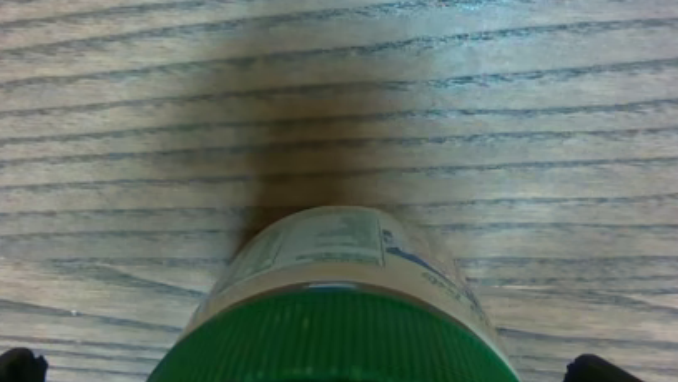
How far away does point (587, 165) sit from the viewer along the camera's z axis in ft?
0.448

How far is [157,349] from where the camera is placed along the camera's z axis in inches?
5.88

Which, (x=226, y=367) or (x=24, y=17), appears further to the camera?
(x=24, y=17)

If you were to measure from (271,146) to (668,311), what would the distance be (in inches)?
4.39

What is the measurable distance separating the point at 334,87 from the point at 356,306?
0.244 ft

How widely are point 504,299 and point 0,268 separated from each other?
0.138m

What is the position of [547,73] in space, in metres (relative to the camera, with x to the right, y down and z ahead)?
(0.051, -0.029, 0.133)

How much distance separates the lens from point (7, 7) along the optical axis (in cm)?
13.3

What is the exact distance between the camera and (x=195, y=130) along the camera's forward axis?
137 millimetres

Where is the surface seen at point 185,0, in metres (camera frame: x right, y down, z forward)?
(-0.038, -0.047, 0.131)

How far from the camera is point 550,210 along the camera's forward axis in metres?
0.139

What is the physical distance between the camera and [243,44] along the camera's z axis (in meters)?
0.133

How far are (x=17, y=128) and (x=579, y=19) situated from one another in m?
0.145

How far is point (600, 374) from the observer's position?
0.285 feet

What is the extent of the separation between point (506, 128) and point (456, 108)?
1.3 cm

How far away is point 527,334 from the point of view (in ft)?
0.476

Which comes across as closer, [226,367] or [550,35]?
[226,367]

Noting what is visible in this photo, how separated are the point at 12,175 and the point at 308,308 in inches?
4.36

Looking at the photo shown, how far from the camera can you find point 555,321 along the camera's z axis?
0.473 feet

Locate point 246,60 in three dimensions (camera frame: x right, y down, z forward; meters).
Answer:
(-0.023, -0.033, 0.134)
